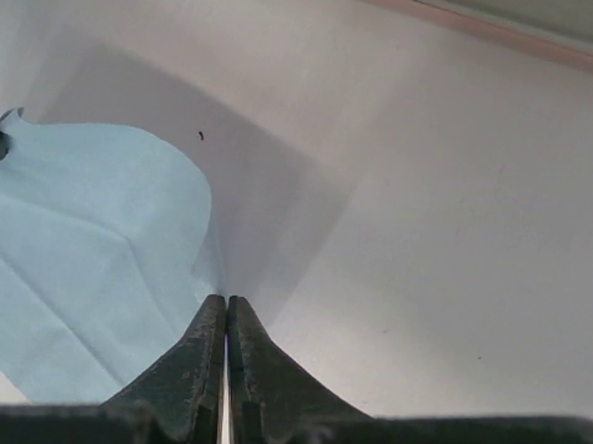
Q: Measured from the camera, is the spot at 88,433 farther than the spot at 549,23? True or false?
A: false
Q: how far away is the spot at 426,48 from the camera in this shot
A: about 0.189 metres
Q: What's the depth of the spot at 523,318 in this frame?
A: about 0.186 metres
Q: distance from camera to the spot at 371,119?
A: about 0.192 metres
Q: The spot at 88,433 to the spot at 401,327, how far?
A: about 0.170 metres
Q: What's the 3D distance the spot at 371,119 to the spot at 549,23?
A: about 0.061 metres
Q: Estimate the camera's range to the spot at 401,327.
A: about 0.192 metres
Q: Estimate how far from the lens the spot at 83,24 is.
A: about 0.208 metres
